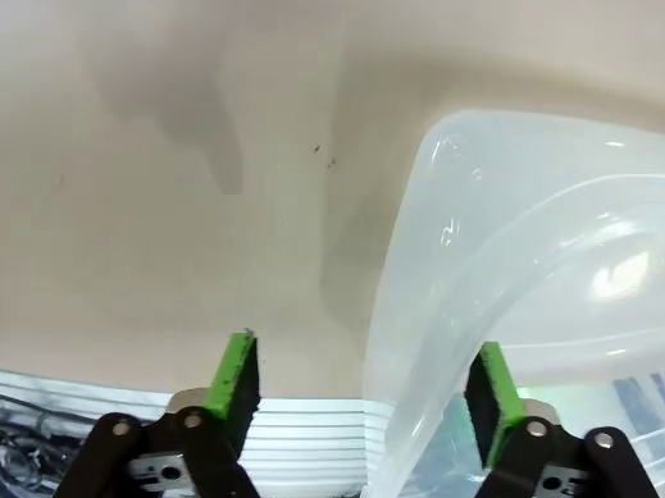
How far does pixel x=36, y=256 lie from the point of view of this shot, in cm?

Maybe 18.1 centimetres.

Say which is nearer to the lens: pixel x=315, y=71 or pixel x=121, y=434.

Pixel x=121, y=434 is nearer.

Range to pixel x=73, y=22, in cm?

It's roughly 12.6 centimetres from the lens.

